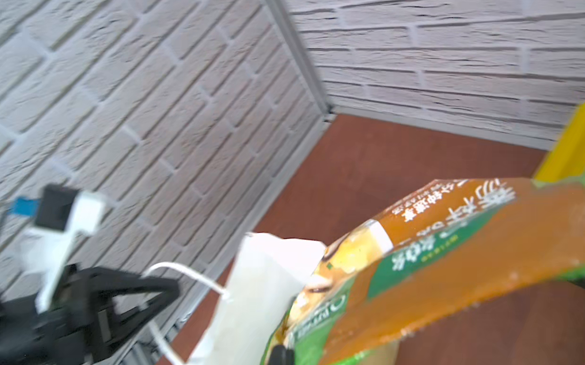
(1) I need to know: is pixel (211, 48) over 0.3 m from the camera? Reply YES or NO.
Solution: YES
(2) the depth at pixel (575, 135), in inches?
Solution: 13.7 in
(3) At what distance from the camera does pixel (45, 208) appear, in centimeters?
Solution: 27.4 cm
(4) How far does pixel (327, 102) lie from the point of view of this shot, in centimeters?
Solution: 85.6 cm
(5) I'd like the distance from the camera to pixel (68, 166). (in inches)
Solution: 21.7 in
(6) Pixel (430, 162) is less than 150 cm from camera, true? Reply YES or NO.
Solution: YES
